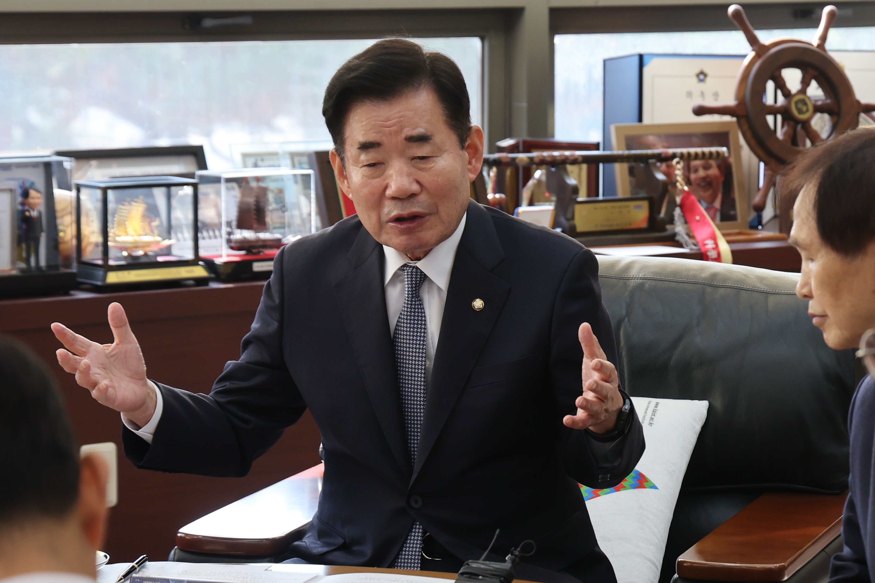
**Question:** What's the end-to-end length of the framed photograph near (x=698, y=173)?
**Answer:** 0.33 metres

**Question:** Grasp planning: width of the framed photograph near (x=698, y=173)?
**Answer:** 0.22 metres

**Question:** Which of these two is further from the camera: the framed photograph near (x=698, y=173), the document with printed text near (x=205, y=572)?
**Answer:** The framed photograph

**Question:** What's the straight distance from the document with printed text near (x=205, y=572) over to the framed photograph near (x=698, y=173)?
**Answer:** 1.83 metres

